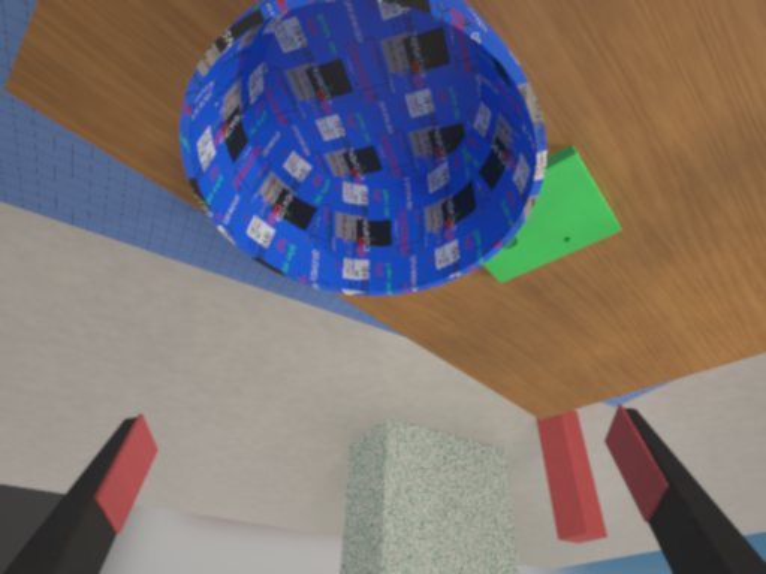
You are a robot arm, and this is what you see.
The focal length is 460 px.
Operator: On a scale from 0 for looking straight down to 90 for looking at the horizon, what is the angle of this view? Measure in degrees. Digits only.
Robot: 50
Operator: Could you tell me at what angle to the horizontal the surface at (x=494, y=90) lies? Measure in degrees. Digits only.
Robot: 75
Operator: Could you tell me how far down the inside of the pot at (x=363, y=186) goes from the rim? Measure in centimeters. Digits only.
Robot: 8.2
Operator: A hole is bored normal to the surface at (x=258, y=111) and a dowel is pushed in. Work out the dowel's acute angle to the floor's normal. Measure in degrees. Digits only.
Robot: 74
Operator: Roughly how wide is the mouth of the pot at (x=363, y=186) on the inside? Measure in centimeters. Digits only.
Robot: 16.0
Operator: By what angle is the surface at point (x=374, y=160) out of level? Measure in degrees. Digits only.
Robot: 0
